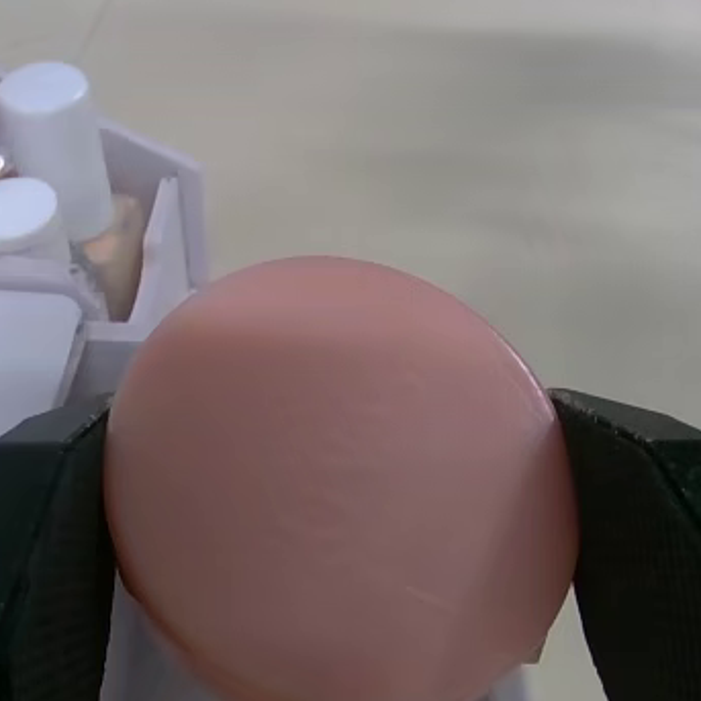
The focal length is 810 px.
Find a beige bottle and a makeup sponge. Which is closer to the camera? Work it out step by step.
Beige bottle: pixel (48, 113), depth ≈ 21.7 cm
Makeup sponge: pixel (338, 485), depth ≈ 8.4 cm
Depths: 8.4 < 21.7
Answer: makeup sponge
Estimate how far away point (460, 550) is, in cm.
8.3
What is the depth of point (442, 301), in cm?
9.5
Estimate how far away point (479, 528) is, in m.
0.084
